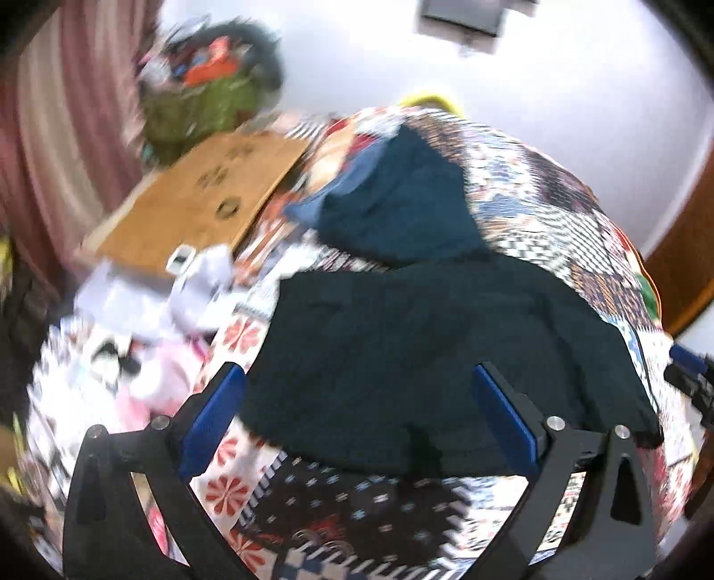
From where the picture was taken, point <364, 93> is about 1231 mm away.
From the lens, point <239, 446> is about 200 mm away.
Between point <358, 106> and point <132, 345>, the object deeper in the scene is point <358, 106>.
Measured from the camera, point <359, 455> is 163 mm away.
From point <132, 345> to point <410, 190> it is 569 mm.
